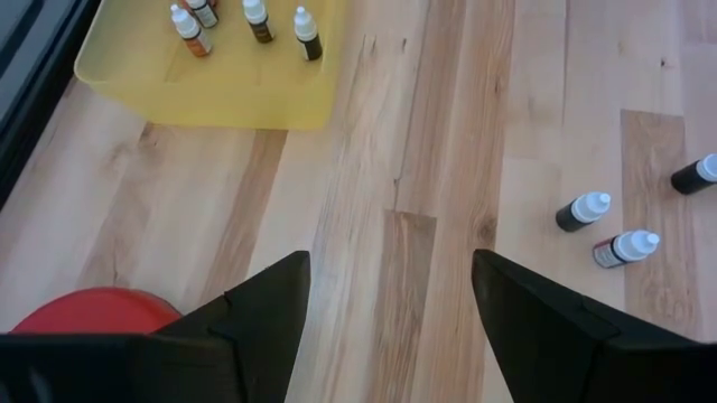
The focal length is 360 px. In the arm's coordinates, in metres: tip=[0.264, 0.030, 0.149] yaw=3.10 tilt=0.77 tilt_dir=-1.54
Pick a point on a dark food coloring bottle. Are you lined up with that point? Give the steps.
Dark food coloring bottle: pixel (696, 177)
Spot straight below the gripper: (392, 323)
Gap right in the picture ≈ 0.210 m
Gap up in the picture ≈ 0.090 m
Picture right, in the arm's axes = (cos(yaw), sin(yaw)) = (cos(3.10), sin(3.10)) = (-0.999, 0.042)
Picture up, in the arm's axes = (-sin(yaw), cos(yaw)) = (-0.042, -0.999)
Move = gap right · picture right + gap up · picture up = 0.210 · (-0.999, 0.042) + 0.090 · (-0.042, -0.999) = (-0.214, -0.081) m
Goal = tip + move = (0.264, 0.030) + (-0.214, -0.081) = (0.050, -0.051) m
Length of the move = √((-0.214)² + (-0.081)²) = 0.229 m
Lined up (within 0.02 m)? 0.229 ≥ 0.02, so no
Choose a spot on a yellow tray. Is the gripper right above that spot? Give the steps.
Yellow tray: pixel (248, 100)
Spot straight below the gripper: (392, 323)
Gap right in the picture ≈ -0.099 m
Gap up in the picture ≈ 0.150 m
Picture right, in the arm's axes = (cos(yaw), sin(yaw)) = (cos(3.10), sin(3.10)) = (-0.999, 0.042)
Picture up, in the arm's axes = (-sin(yaw), cos(yaw)) = (-0.042, -0.999)
Move = gap right · picture right + gap up · picture up = -0.099 · (-0.999, 0.042) + 0.150 · (-0.042, -0.999) = (0.093, -0.154) m
Goal = tip + move = (0.264, 0.030) + (0.093, -0.154) = (0.357, -0.124) m
Length of the move = √(0.093² + (-0.154)²) = 0.180 m
Lined up (within 0.02 m)? 0.180 ≥ 0.02, so no
